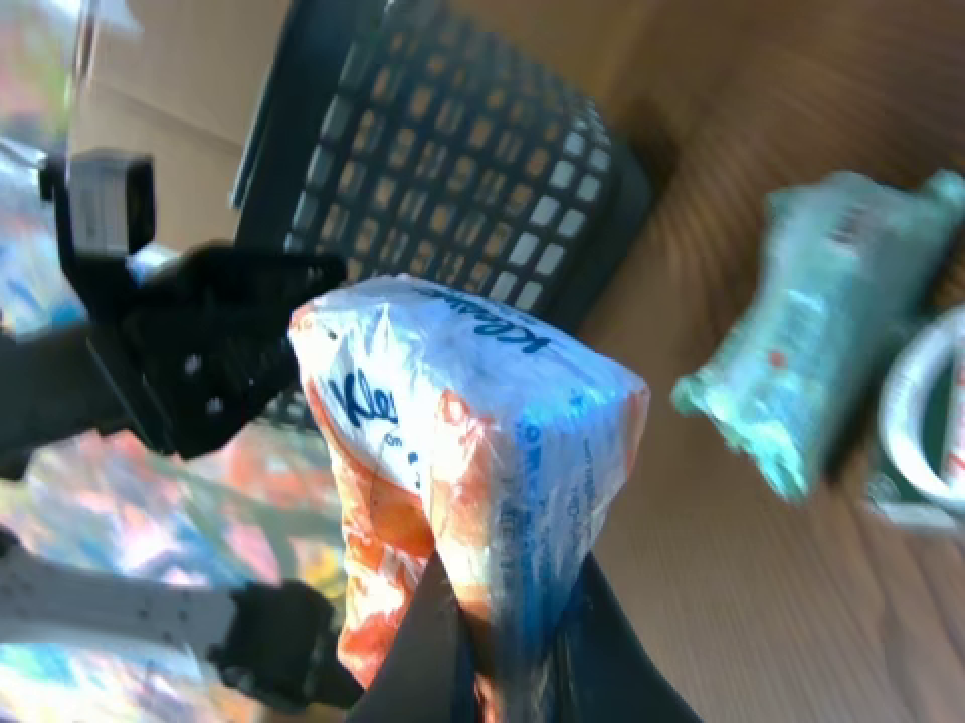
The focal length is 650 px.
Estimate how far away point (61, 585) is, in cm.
51.8
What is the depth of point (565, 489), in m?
0.074
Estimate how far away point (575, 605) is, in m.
0.072
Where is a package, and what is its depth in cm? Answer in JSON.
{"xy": [857, 237], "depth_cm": 23.0}
